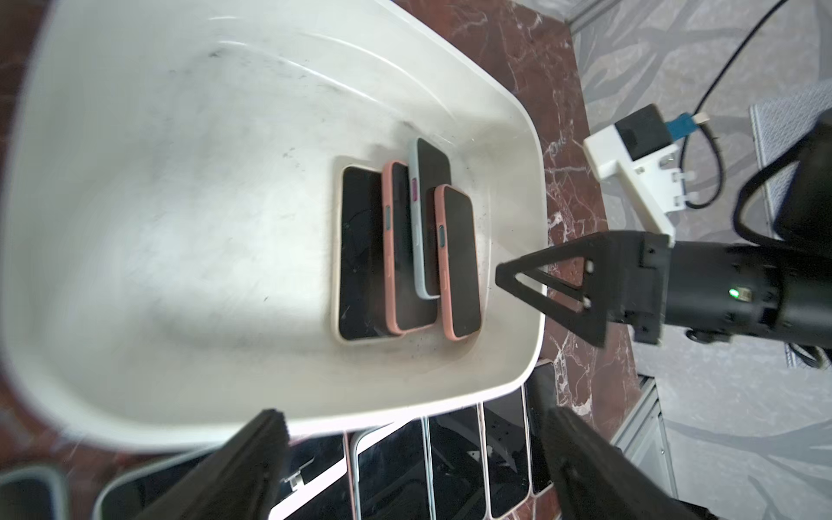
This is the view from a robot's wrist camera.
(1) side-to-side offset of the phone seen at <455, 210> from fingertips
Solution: 43 millimetres to the right
